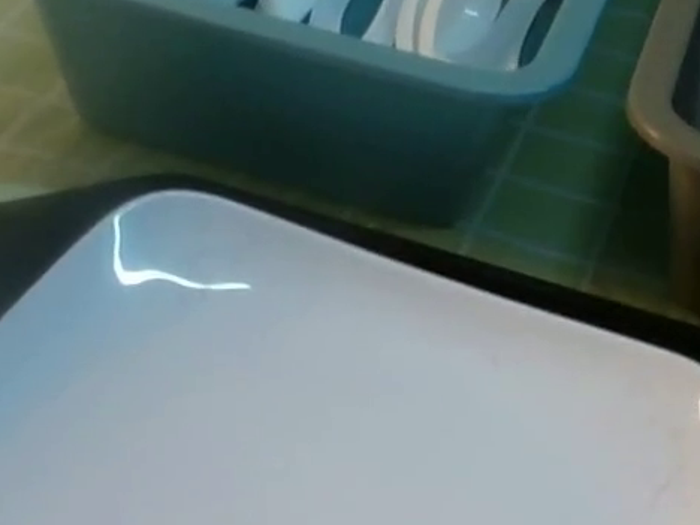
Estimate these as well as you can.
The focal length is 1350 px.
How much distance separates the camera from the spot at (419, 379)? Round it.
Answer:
I'd estimate 18in.
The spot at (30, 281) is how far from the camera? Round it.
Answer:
18in, roughly.
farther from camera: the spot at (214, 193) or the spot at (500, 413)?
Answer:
The spot at (214, 193) lies farther out.
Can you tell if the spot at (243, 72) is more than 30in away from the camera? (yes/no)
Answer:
No.
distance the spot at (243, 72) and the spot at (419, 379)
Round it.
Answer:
~5in
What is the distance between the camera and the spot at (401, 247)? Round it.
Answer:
Roughly 20in from the viewpoint.
